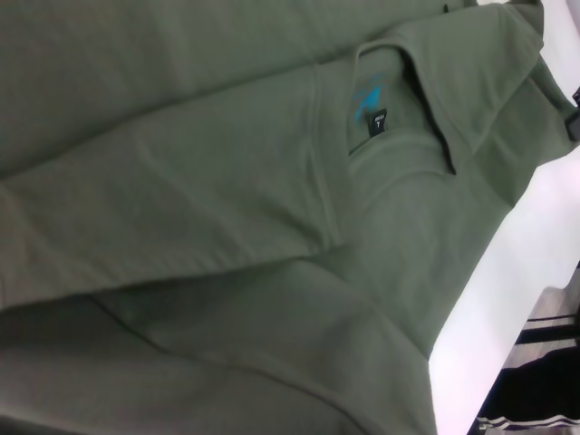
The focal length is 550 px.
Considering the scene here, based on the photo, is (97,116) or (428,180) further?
(428,180)

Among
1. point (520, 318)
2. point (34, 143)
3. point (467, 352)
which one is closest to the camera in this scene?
point (34, 143)

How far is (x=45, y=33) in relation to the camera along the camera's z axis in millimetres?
204

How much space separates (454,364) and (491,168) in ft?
0.526

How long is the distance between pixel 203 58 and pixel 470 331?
235mm

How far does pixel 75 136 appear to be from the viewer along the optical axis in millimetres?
204

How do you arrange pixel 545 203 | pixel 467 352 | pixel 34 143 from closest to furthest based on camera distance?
pixel 34 143, pixel 467 352, pixel 545 203

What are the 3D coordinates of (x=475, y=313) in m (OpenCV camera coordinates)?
(0.125, 0.061, 0.364)

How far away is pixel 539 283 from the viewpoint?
0.449m

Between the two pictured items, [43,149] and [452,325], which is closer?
[43,149]

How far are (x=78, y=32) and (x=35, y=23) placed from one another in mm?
16

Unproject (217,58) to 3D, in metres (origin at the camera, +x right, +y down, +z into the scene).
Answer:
(-0.031, -0.077, 0.263)

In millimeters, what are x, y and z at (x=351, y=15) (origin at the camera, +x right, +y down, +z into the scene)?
(42, -129, 351)

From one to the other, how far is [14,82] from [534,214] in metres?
0.418

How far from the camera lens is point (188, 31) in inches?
10.01

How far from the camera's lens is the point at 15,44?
195 mm

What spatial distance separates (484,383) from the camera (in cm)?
35.0

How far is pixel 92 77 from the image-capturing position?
0.701ft

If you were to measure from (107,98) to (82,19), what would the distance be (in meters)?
0.032

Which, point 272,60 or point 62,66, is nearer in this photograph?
point 62,66

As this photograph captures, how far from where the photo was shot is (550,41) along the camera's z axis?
632 millimetres

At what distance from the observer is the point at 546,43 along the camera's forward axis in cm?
61.7

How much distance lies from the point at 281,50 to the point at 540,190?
310mm
